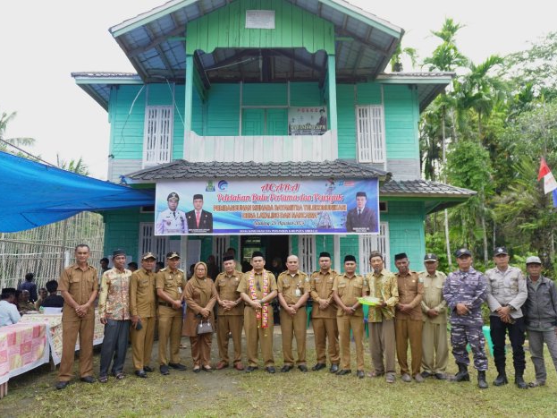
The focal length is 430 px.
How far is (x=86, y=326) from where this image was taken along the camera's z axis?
5.68 meters

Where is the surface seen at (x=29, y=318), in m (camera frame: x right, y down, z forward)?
(-3.78, 1.66, 6.68)

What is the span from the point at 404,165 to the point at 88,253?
7709 mm

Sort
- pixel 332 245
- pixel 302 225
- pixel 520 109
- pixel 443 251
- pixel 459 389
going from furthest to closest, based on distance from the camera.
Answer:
pixel 520 109 > pixel 443 251 > pixel 332 245 > pixel 302 225 > pixel 459 389

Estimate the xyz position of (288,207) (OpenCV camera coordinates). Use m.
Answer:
(0.18, -0.03, 8.08)

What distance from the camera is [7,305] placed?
6289mm

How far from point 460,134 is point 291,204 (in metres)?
15.3

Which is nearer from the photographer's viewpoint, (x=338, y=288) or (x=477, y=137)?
(x=338, y=288)

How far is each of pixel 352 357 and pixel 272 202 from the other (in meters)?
3.04

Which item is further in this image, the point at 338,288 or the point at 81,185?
the point at 81,185

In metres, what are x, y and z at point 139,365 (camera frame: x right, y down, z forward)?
(-1.88, 2.11, 5.89)

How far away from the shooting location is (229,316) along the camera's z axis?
6286 millimetres

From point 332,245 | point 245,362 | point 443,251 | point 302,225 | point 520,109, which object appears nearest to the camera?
point 245,362

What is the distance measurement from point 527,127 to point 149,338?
684 inches

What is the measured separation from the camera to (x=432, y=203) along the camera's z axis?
1062cm

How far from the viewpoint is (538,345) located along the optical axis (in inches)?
212

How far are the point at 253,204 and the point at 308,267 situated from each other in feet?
9.05

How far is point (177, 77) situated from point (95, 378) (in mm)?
7426

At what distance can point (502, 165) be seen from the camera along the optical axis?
21.6m

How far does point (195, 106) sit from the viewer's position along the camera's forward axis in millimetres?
11010

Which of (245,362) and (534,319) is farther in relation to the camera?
(245,362)

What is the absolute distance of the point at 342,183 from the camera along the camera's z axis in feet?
26.6

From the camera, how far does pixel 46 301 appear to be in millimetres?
7380
